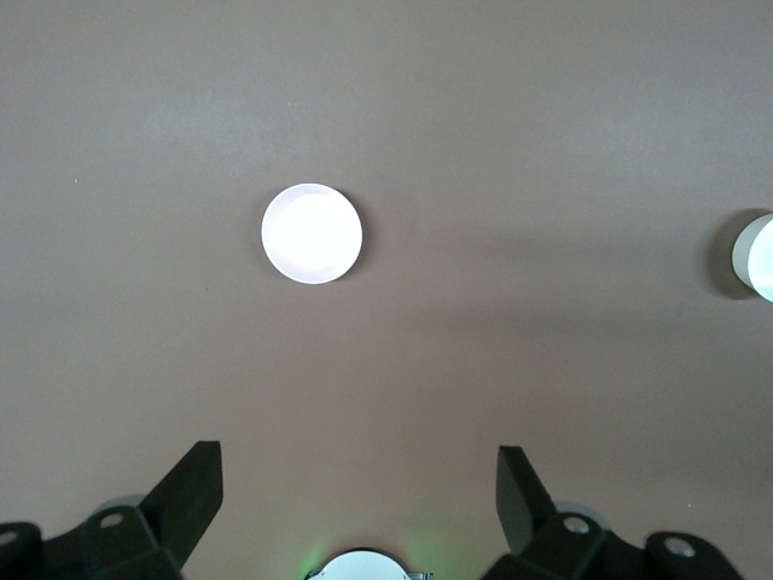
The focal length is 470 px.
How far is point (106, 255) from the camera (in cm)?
60.3
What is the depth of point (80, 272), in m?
0.608
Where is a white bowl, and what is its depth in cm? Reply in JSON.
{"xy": [312, 228], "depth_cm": 59.3}
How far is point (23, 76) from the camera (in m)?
0.555
